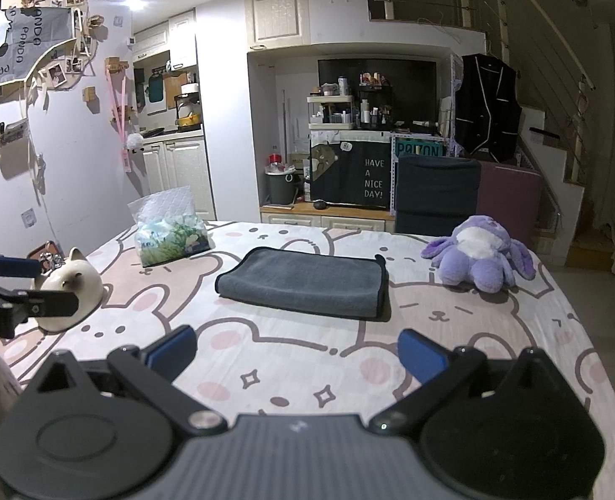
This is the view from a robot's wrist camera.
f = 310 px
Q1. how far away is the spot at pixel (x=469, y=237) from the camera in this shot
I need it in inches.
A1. about 23.5 in

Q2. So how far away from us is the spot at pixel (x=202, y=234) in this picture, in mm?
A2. about 731 mm

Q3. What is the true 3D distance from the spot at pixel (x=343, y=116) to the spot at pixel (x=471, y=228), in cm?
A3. about 183.9 cm

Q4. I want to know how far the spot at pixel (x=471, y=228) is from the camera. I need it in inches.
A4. about 24.0 in

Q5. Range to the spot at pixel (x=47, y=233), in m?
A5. about 0.845 m

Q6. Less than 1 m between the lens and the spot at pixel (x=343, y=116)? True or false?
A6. false

